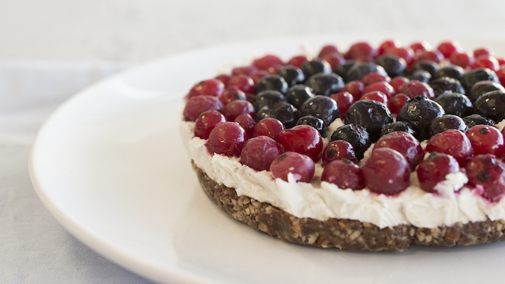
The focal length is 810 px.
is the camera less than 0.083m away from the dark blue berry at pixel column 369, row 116 Nope.
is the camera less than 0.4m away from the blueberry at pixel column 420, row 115 Yep.
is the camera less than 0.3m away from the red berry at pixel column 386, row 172 Yep.
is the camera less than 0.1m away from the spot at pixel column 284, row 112 Nope.
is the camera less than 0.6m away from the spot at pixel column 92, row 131 Yep.
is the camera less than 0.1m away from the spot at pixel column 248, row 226 Nope.
